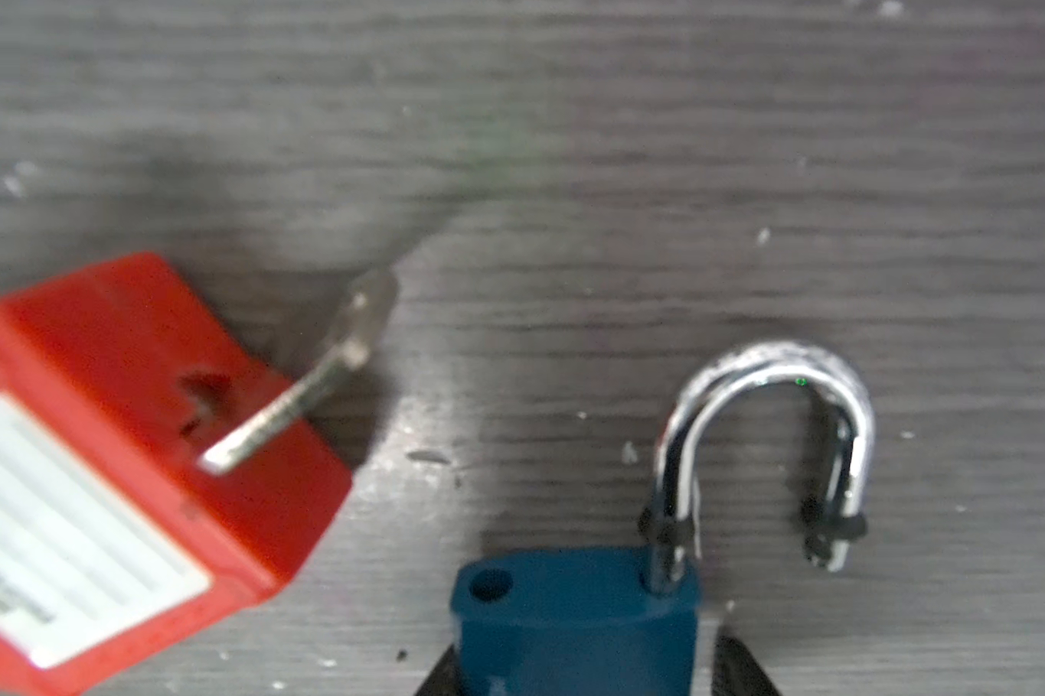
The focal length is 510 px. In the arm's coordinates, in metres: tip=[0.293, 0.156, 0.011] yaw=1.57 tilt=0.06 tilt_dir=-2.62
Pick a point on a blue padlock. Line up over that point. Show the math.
Blue padlock: pixel (579, 622)
Spot straight below the gripper: (593, 664)
Error right in the picture: about -0.002 m
Error up in the picture: about 0.023 m
Picture right, in the arm's axes = (cos(yaw), sin(yaw)) = (cos(1.57), sin(1.57)) = (0.001, 1.000)
Picture up, in the arm's axes = (-sin(yaw), cos(yaw)) = (-1.000, 0.001)
Move = error right * picture right + error up * picture up = -0.002 * (0.001, 1.000) + 0.023 * (-1.000, 0.001) = (-0.023, -0.002) m
Goal = tip + move = (0.293, 0.156) + (-0.023, -0.002) = (0.270, 0.154) m
Length of the move = sqrt((-0.023)^2 + (-0.002)^2) = 0.023 m
Already lined up (within 0.02 m)? 0.023 >= 0.02, so no
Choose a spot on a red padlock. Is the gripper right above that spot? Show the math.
Red padlock: pixel (93, 527)
Spot straight below the gripper: (593, 664)
Error right in the picture: about -0.054 m
Error up in the picture: about 0.047 m
Picture right, in the arm's axes = (cos(yaw), sin(yaw)) = (cos(1.57), sin(1.57)) = (0.001, 1.000)
Picture up, in the arm's axes = (-sin(yaw), cos(yaw)) = (-1.000, 0.001)
Move = error right * picture right + error up * picture up = -0.054 * (0.001, 1.000) + 0.047 * (-1.000, 0.001) = (-0.047, -0.054) m
Goal = tip + move = (0.293, 0.156) + (-0.047, -0.054) = (0.246, 0.102) m
Length of the move = sqrt((-0.047)^2 + (-0.054)^2) = 0.072 m
Lined up (within 0.02 m)? 0.072 >= 0.02, so no
